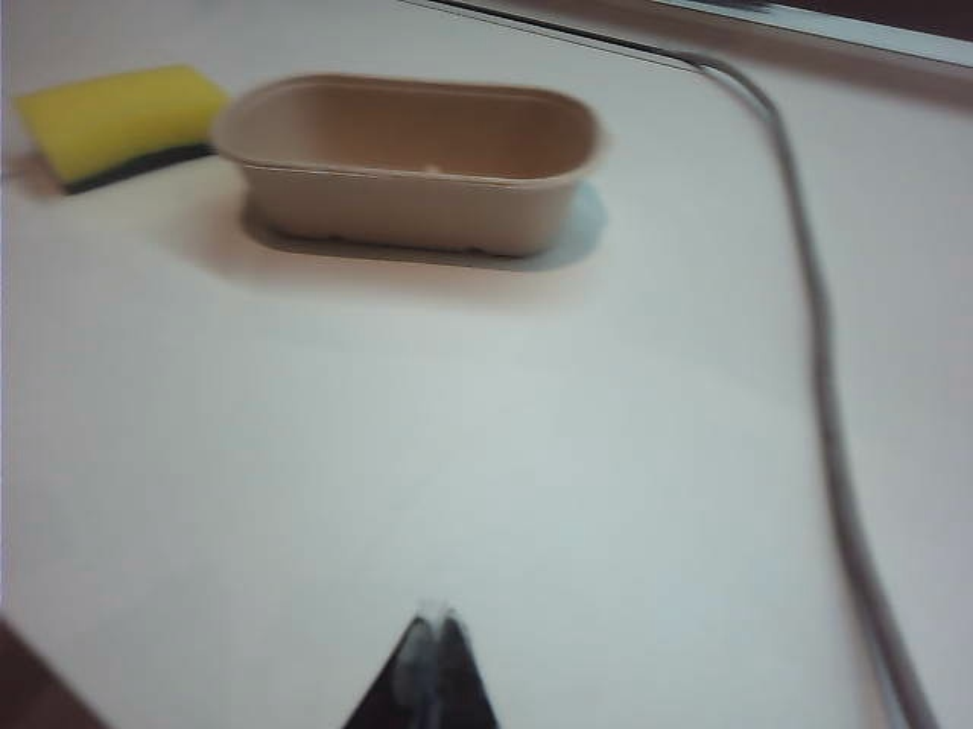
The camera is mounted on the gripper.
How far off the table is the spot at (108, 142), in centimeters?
2.4 cm.

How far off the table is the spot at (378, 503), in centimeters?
0.0 cm.

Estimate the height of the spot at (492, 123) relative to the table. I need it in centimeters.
2.9 cm.

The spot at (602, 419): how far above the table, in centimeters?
0.0 cm.

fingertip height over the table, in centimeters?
10.1 cm.

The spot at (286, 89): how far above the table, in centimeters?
4.7 cm.

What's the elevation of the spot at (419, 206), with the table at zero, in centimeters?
3.0 cm.

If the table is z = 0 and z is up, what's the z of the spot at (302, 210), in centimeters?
2.1 cm.

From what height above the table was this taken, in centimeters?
19.3 cm.

